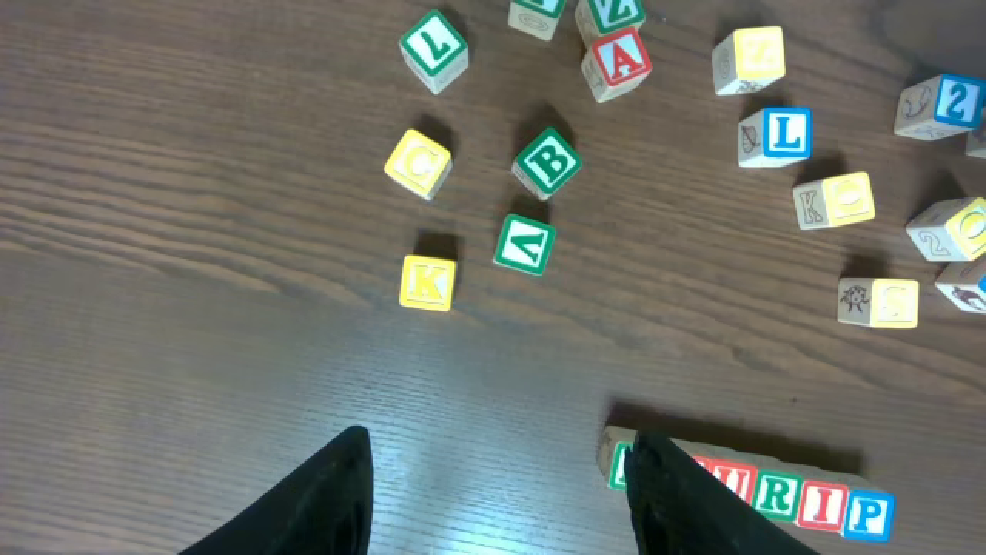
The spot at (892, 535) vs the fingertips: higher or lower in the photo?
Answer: Lower
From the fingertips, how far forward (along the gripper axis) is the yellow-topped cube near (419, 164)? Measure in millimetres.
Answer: 221 mm
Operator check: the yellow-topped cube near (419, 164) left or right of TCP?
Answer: Left
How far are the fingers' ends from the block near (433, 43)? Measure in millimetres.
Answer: 262 mm
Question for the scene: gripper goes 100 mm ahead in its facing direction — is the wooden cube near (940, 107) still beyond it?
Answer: Yes
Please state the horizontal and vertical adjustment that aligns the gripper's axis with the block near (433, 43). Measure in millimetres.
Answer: Left 36 mm, up 66 mm
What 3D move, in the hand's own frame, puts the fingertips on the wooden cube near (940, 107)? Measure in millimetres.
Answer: Right 273 mm, up 32 mm, forward 249 mm
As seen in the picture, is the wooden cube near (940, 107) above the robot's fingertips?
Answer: Yes
